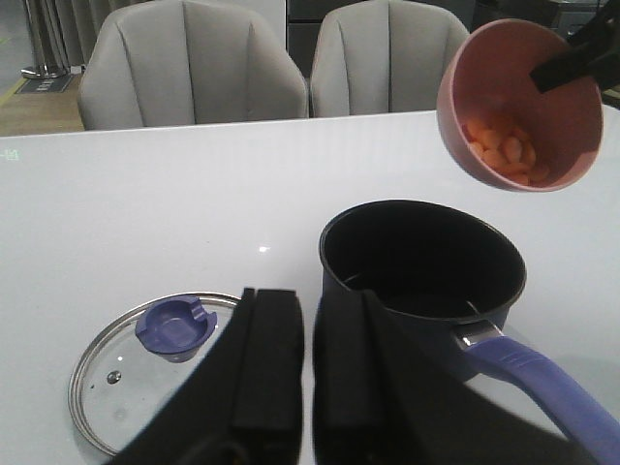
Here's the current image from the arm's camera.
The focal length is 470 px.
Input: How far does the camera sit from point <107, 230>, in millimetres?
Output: That's 581 millimetres.
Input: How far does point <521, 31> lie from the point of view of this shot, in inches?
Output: Roughly 14.6 inches from the viewpoint.
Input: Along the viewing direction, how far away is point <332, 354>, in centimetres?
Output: Approximately 8.9 centimetres.
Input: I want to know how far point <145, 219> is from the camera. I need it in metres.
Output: 0.604 metres, roughly.
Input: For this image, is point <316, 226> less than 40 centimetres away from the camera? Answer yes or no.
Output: No
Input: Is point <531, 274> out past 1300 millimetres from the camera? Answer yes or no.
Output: No
